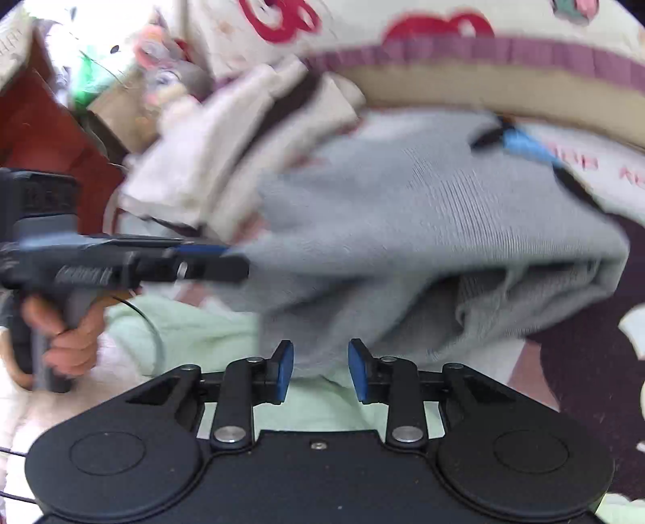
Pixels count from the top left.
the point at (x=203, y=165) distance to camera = 14.3 inches
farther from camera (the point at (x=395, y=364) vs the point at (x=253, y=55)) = the point at (x=253, y=55)
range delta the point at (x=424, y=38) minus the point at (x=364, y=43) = -2.8 inches
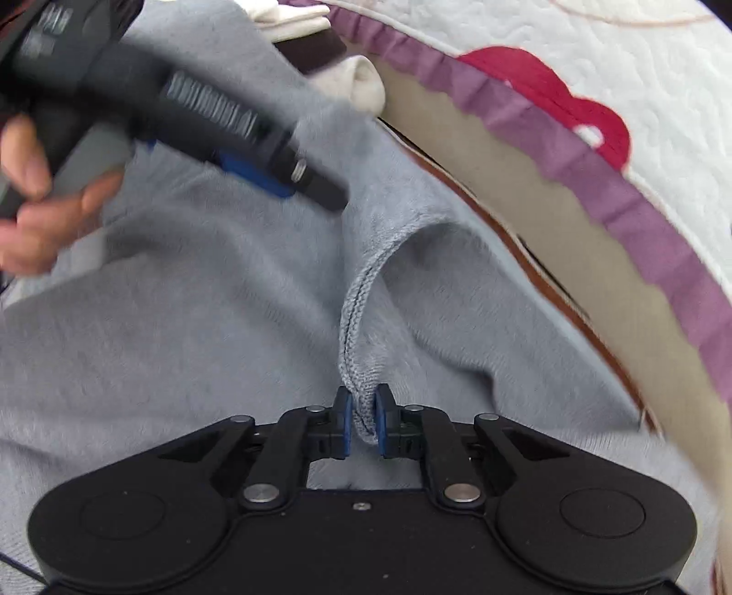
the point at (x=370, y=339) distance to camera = 5.5 inches
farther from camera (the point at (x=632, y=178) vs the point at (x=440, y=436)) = the point at (x=632, y=178)
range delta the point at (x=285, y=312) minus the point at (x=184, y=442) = 3.9 inches
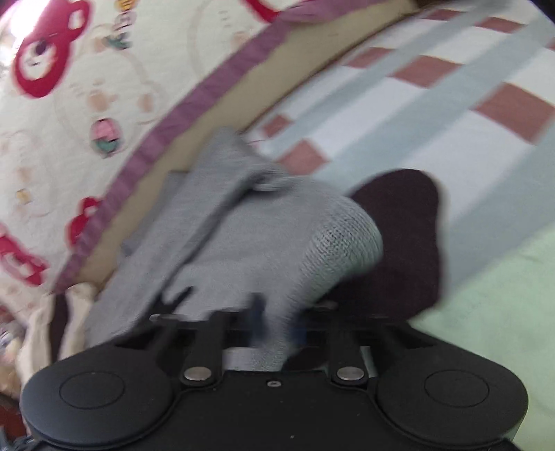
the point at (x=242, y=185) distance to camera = 8.6 inches
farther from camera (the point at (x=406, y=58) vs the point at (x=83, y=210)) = the point at (x=83, y=210)
